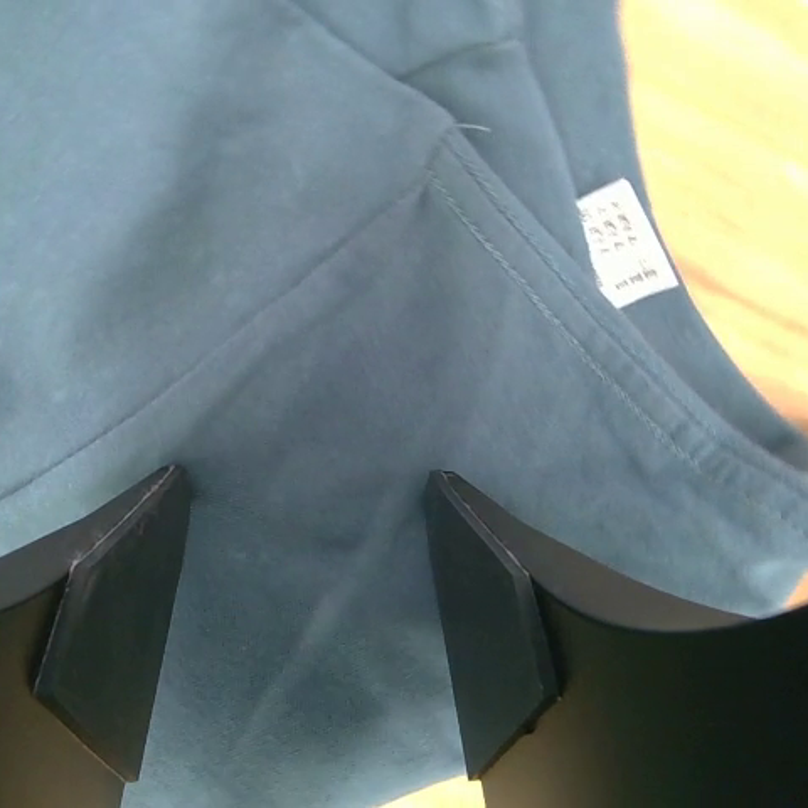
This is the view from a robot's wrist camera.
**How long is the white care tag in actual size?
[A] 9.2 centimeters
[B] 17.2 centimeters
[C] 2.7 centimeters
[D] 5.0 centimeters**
C

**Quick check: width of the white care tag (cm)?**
1.5 centimeters.

